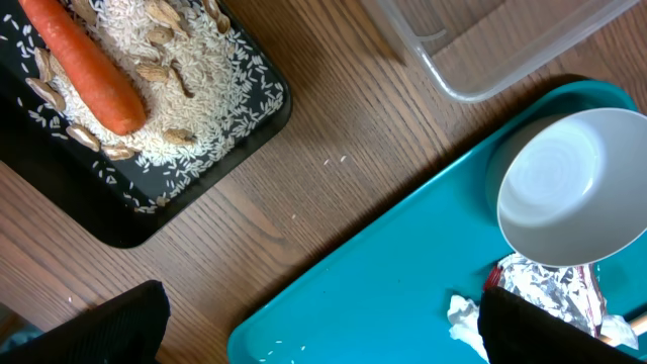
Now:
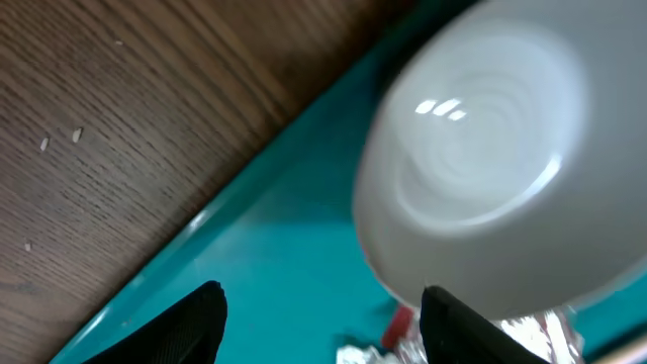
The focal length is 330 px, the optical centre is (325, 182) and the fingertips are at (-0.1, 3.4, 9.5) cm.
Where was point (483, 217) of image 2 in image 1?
[546, 216]
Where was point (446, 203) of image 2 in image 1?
[526, 207]
